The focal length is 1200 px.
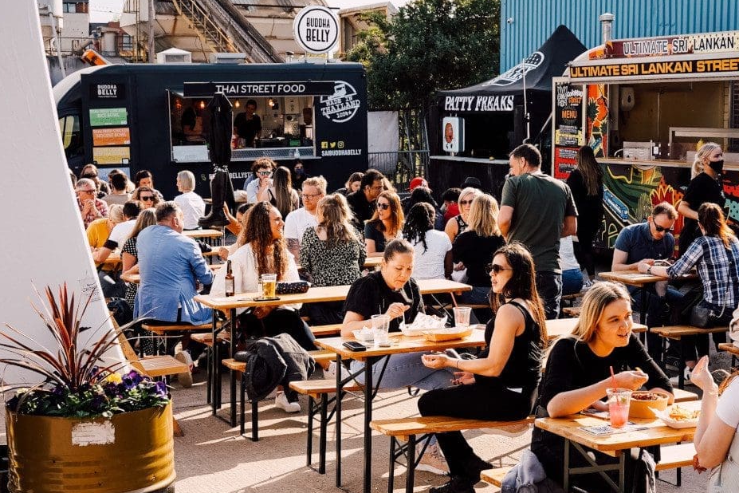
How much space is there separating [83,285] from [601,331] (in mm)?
2258

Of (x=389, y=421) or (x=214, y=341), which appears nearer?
(x=389, y=421)

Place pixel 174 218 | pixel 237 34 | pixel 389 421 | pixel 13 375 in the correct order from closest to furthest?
pixel 13 375 < pixel 389 421 < pixel 174 218 < pixel 237 34

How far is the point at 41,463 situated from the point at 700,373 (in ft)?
8.54

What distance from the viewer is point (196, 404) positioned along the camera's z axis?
9.25m

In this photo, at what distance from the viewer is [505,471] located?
5746 millimetres

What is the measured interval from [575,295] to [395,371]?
12.6 feet

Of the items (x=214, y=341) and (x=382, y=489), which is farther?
(x=214, y=341)

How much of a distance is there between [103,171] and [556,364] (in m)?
14.8

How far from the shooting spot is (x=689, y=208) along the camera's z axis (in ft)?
36.5

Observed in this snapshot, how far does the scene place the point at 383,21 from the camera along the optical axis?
3050 centimetres

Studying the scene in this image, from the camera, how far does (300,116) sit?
20.8m

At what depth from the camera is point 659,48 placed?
14549 millimetres

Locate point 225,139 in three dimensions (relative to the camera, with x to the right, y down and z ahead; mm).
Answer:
(-2104, -1564, 17897)

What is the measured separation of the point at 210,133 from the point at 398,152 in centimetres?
846

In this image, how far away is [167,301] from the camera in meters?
9.35

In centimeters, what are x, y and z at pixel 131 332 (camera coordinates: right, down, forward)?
(-201, 73, 1032)

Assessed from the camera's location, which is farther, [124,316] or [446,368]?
[124,316]

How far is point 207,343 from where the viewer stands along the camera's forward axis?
375 inches

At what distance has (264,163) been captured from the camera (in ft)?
49.7

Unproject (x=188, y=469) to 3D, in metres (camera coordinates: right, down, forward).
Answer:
(-1.13, 1.39, 7.53)

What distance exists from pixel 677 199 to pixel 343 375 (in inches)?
292

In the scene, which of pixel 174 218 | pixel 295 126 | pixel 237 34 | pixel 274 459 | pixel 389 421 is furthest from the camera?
pixel 237 34
